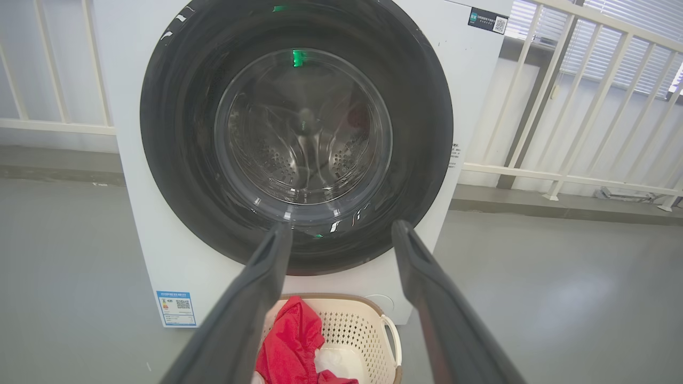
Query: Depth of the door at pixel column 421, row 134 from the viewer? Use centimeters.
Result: 41
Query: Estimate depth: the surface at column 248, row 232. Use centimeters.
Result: 45
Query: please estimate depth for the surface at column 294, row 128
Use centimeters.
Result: 44
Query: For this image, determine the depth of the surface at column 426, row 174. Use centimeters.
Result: 44
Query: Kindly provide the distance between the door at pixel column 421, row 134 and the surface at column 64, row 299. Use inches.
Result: 36
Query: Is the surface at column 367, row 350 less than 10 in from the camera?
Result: No
